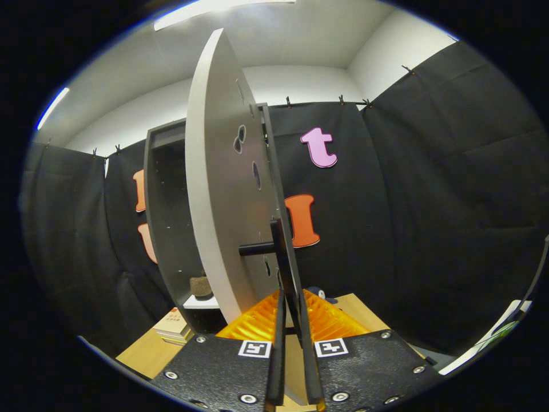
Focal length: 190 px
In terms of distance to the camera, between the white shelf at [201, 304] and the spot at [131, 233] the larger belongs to the spot at [131, 233].
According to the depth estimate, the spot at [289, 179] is 36.5 inches from the camera.
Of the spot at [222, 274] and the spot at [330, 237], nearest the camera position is the spot at [222, 274].
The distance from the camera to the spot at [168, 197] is 20.6 inches.
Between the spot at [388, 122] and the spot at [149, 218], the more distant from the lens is the spot at [388, 122].
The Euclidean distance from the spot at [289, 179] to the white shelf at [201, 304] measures 28.9 inches.
